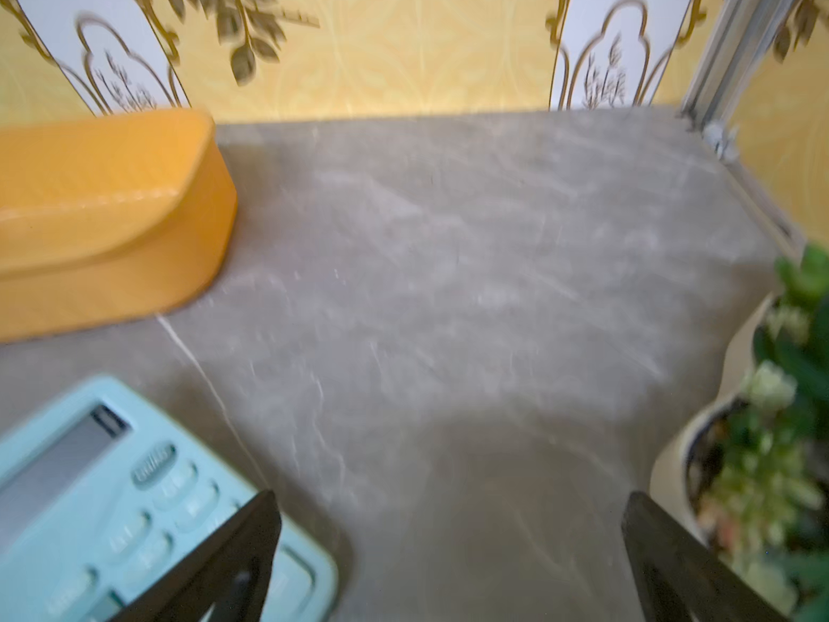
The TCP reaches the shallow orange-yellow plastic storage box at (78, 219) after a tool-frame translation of 31.1 cm to the left, 1.3 cm up and 23.4 cm forward.
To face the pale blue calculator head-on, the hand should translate 15.2 cm to the left and 4.9 cm down.
